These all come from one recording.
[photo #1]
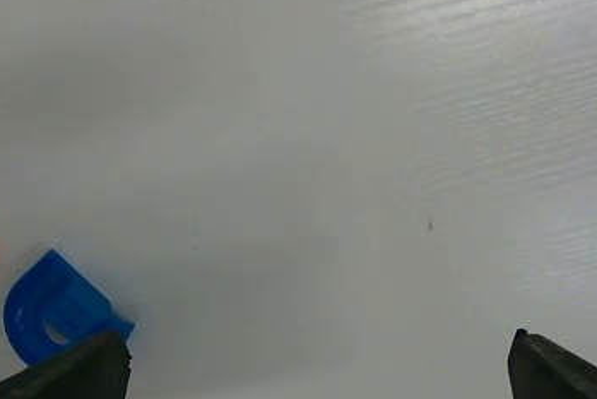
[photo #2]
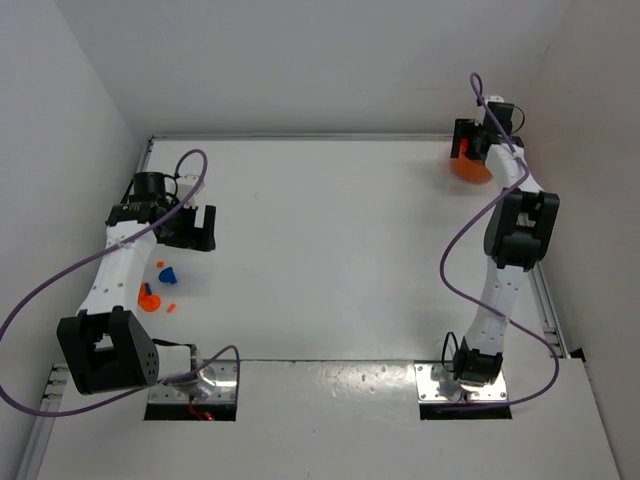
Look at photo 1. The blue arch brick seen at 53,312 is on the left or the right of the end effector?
left
